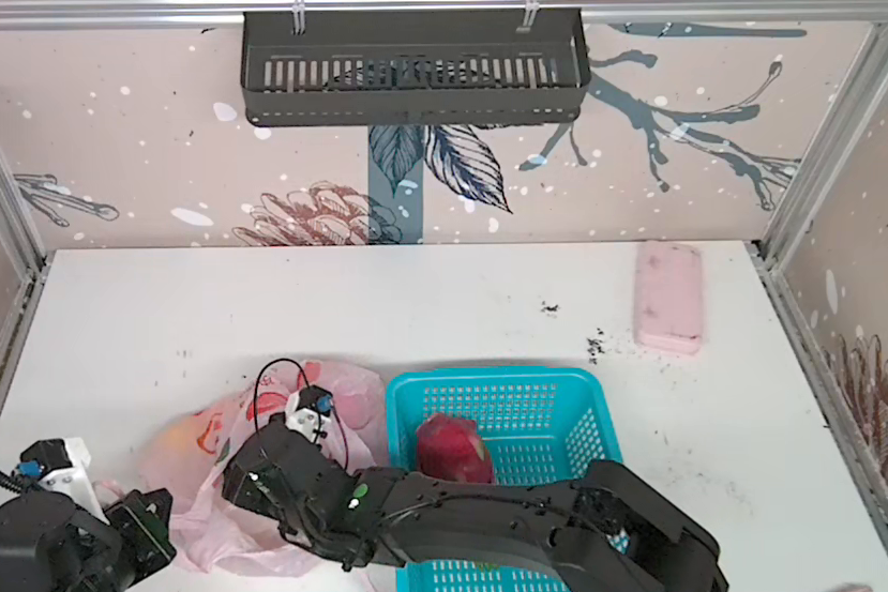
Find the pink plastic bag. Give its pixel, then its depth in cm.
(182, 460), 93.2 cm
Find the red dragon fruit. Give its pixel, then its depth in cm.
(449, 448), 91.8 cm
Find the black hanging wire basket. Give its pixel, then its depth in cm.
(300, 66), 97.3 cm
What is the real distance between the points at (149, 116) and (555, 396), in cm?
69.0
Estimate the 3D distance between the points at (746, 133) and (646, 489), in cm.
77.2
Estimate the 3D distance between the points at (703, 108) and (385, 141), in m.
0.456
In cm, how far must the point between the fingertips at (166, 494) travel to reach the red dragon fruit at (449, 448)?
33.4
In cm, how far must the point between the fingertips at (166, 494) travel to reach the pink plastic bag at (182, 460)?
17.4
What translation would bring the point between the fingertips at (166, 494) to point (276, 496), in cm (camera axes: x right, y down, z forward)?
11.2, -0.7, -3.9
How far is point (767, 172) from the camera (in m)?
1.193
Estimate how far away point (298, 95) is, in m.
0.955
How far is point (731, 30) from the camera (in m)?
1.024
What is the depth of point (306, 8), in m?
0.940
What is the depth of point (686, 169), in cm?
118.8
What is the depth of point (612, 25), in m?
1.023
